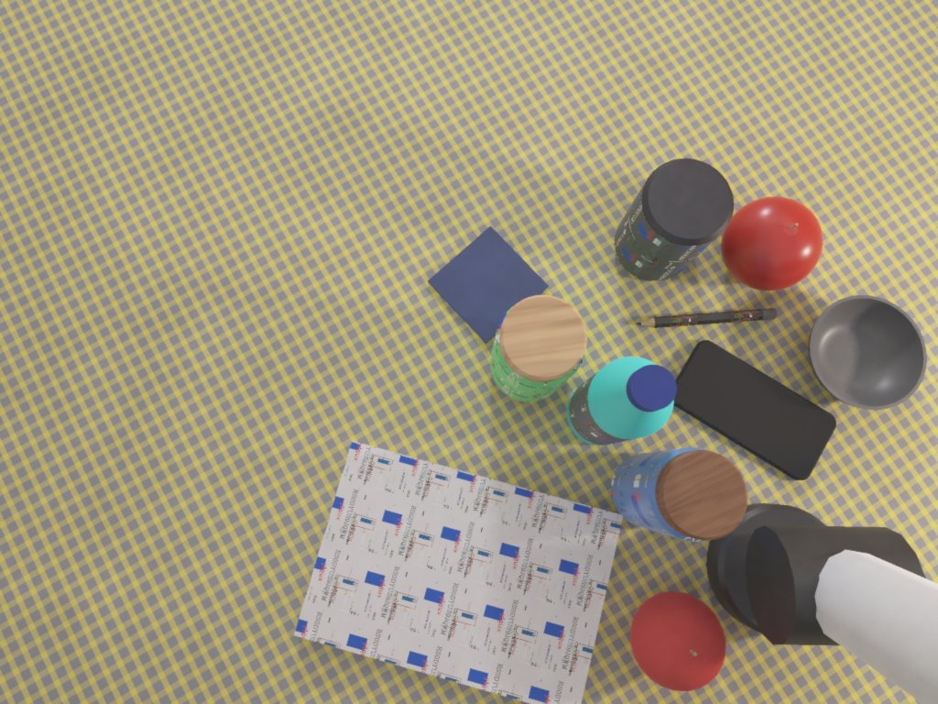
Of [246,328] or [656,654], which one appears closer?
[656,654]

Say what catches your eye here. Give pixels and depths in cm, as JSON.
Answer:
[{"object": "tile", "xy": [486, 282], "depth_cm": 63.7}, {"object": "pencil", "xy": [710, 318], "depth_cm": 62.6}]

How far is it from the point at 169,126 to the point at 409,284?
11.34 inches

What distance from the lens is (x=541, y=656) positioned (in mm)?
567

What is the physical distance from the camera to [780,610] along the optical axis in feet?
1.552

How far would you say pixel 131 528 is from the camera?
1.966 ft

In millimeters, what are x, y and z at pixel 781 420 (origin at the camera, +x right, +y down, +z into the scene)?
(281, 61, 612)

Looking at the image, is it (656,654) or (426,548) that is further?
(426,548)

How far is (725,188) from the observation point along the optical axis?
542 millimetres

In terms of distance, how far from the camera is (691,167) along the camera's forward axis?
0.545 m

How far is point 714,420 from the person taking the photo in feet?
2.005

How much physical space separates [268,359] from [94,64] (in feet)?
1.160

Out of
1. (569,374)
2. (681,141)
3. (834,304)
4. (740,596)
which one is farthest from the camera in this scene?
(681,141)

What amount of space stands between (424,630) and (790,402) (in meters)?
0.380

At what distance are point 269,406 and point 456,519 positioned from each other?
198 millimetres

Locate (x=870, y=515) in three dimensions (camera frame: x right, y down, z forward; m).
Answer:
(0.358, 0.146, 0.605)

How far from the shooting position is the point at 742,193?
659 mm

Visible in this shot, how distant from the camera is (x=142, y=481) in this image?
0.607 metres
